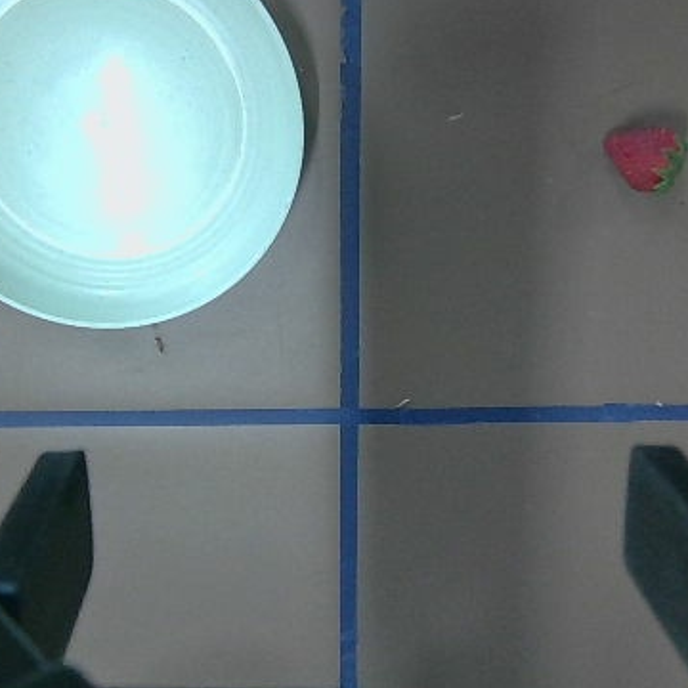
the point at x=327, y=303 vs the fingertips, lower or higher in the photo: Higher.
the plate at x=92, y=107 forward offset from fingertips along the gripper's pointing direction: 0.285 m.
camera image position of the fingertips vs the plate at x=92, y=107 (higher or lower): Lower.
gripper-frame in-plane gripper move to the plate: Left 0.114 m and up 0.048 m.
